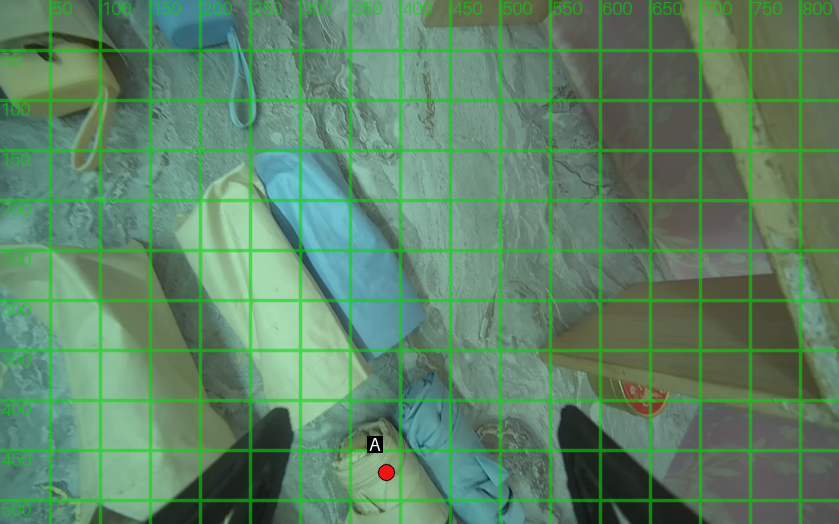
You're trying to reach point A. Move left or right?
left
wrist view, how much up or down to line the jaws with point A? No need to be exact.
down: 13 centimetres
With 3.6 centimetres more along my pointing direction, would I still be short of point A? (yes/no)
yes
